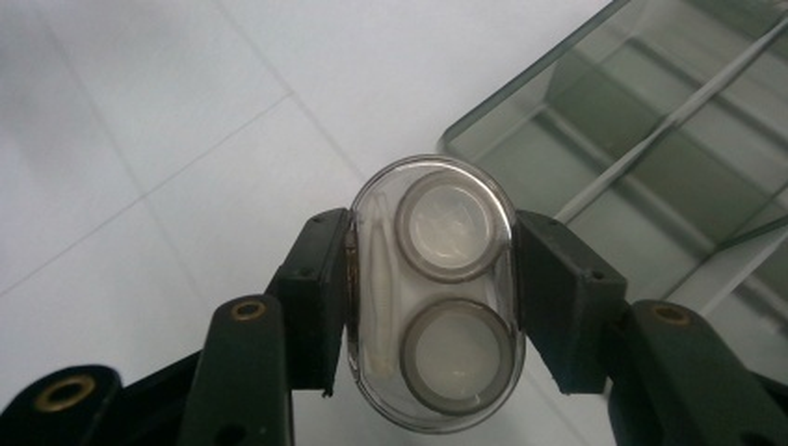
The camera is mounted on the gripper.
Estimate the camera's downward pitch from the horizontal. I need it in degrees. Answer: 70
